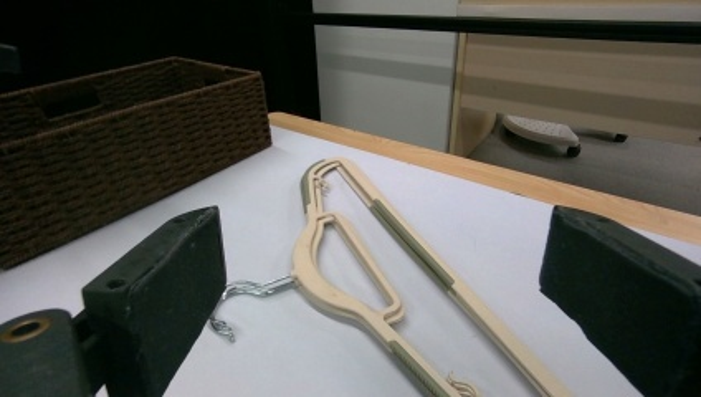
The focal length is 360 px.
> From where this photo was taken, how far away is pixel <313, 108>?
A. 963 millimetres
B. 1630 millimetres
B
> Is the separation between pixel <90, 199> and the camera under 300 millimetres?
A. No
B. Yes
A
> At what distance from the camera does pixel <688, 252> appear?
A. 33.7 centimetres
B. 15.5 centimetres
A
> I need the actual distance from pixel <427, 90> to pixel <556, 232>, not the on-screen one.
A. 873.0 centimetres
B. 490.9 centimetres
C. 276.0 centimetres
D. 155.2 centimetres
D
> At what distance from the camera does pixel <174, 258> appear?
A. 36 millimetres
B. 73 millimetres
B
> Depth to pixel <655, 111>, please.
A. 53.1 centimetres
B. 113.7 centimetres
B
